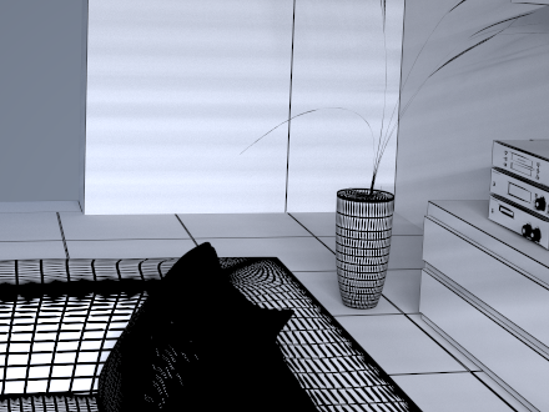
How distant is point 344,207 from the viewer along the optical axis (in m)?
4.15

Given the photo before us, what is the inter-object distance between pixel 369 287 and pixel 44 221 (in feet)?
6.40

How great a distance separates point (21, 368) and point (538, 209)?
1.69 metres

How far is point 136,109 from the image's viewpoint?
556 cm

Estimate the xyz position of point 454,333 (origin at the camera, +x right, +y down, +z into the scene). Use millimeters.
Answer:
(611, 430, 3832)

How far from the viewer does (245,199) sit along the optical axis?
5807 mm

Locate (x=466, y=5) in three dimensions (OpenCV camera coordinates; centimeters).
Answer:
(88, -92, 504)

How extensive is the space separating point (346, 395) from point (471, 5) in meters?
3.38

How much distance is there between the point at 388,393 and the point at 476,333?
1.78 m

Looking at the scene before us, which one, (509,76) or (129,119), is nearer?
(509,76)

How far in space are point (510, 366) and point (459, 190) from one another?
6.03 feet

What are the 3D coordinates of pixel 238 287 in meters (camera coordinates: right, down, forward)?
(-0.08, 0.18, 2.53)

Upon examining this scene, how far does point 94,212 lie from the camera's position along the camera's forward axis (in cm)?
562

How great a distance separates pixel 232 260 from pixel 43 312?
1.67ft

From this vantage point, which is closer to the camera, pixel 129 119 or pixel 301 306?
pixel 301 306

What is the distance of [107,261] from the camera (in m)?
2.68

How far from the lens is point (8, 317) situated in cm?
247

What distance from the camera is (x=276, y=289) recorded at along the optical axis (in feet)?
8.27

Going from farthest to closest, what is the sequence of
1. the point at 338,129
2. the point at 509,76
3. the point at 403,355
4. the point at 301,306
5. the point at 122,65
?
the point at 338,129
the point at 122,65
the point at 509,76
the point at 403,355
the point at 301,306

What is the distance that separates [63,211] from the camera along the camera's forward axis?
5.68m

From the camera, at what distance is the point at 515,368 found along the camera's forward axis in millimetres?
3399

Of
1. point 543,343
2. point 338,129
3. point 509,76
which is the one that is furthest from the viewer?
point 338,129

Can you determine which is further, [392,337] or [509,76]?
[509,76]
